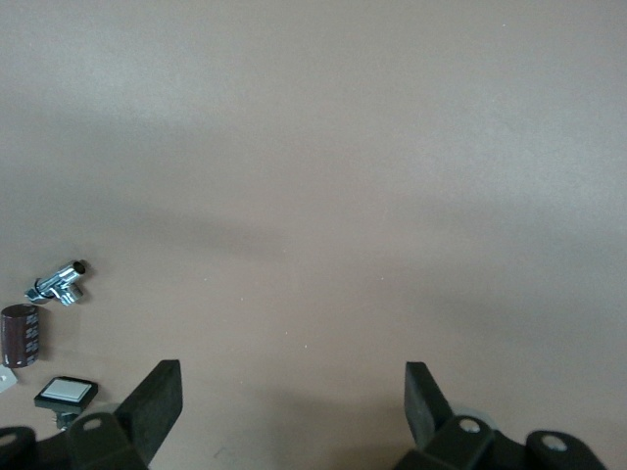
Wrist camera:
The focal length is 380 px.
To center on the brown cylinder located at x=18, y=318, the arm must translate left.
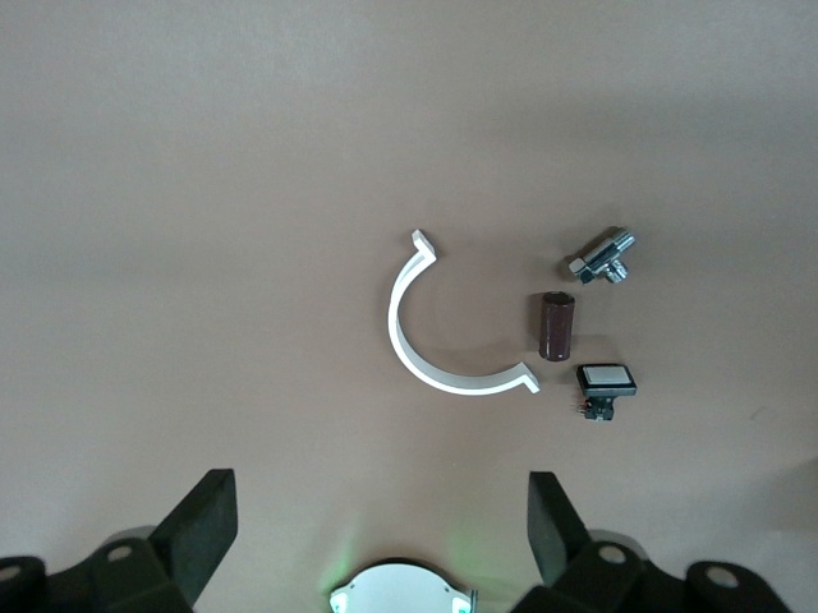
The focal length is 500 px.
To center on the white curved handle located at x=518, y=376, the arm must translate right.
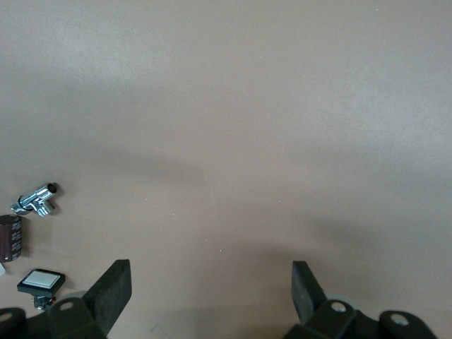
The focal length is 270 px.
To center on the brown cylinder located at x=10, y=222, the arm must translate left.
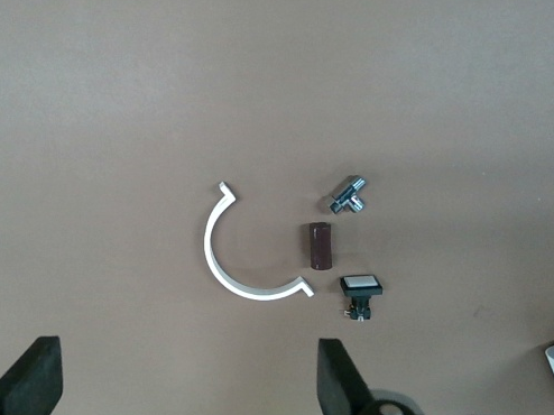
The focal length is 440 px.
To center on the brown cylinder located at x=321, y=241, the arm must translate right.
